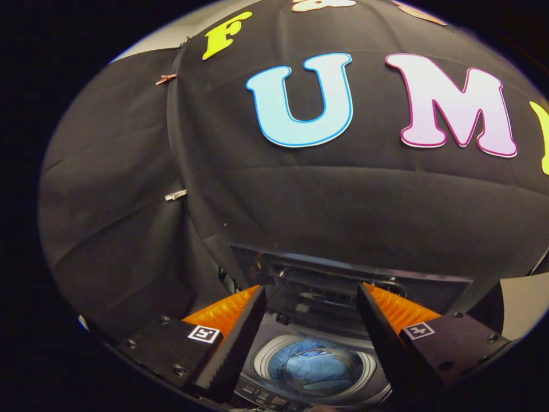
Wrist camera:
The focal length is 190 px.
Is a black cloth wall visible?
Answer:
Yep
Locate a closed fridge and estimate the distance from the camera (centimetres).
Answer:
Not found
